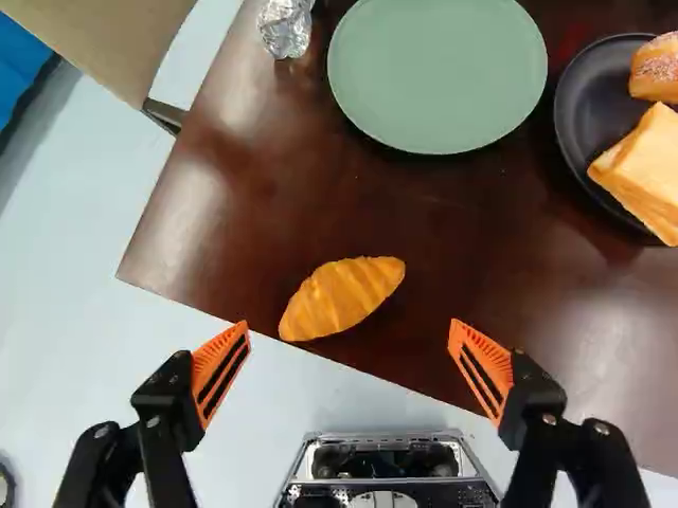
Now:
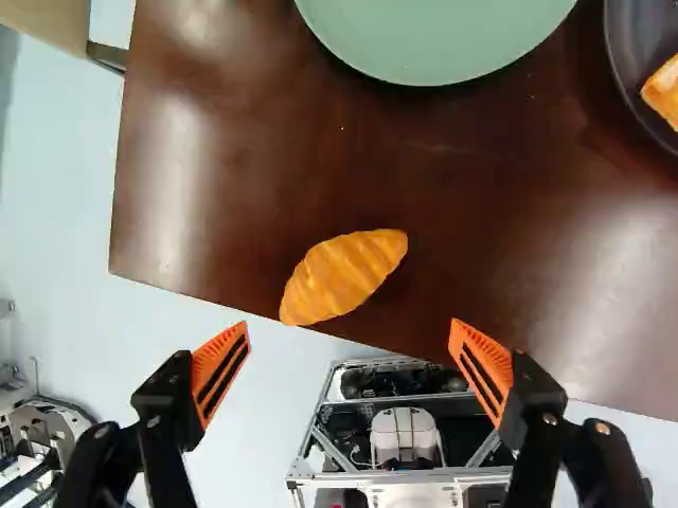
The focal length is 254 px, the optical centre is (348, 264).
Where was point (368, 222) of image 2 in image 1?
[370, 253]
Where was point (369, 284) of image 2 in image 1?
[369, 302]
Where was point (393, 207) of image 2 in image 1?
[393, 243]
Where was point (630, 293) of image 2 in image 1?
[600, 335]
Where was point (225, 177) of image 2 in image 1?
[250, 204]
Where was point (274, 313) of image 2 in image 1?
[274, 331]
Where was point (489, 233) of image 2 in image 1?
[475, 272]
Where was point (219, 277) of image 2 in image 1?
[226, 292]
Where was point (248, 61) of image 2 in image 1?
[288, 124]
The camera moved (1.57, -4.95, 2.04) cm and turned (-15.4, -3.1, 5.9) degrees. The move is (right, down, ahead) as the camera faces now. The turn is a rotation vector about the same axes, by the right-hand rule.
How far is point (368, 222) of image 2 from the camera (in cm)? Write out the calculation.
In image 1: (370, 253)
Lens distortion: small
With the camera's turn undone = (370, 253) rotated by (15.4, 3.1, -5.9) degrees = (380, 179)
Shift in y = 179 - 222 = -43 px
Pixels from centre = 179 - 264 = -85 px
Depth = (focal length · move down - pixels from centre · move ahead) / shift = (254 · (-4.95) - (-85) · 2.04) / (-43) = (-1257.3 - (-173.4)) / (-43) = -1083.9 / (-43) = 25.2 cm
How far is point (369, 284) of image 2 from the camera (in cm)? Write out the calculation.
In image 1: (369, 302)
Lens distortion: small
With the camera's turn undone = (369, 302) rotated by (15.4, 3.1, -5.9) degrees = (383, 230)
Shift in y = 230 - 284 = -54 px
Pixels from centre = 230 - 264 = -34 px
Depth = (focal length · move down - pixels from centre · move ahead) / shift = (254 · (-4.95) - (-34) · 2.04) / (-54) = (-1257.3 - (-69.36)) / (-54) = -1187.94 / (-54) = 22.0 cm
